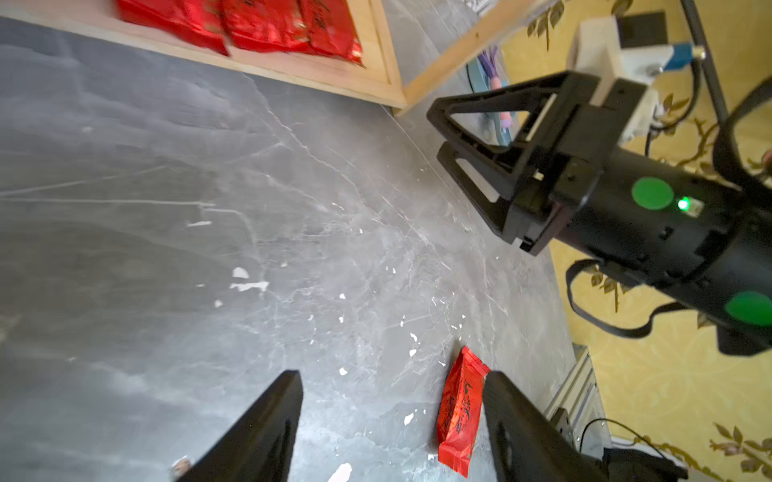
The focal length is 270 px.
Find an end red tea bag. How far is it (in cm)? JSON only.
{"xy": [263, 24], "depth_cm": 18.3}
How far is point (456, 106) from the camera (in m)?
0.174
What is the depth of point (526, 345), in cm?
42.9
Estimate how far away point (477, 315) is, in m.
0.357
